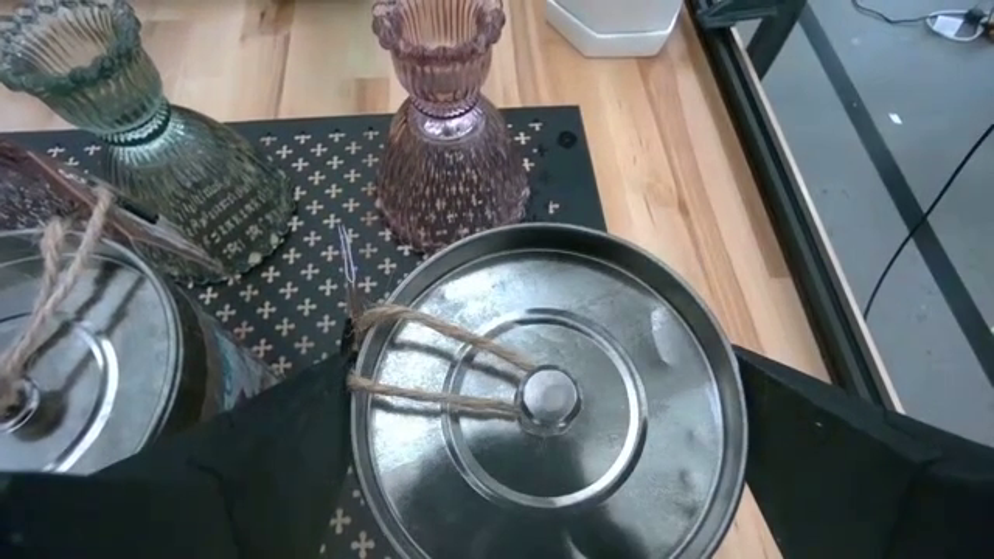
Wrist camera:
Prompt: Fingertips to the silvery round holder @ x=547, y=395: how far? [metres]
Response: about 0.007m

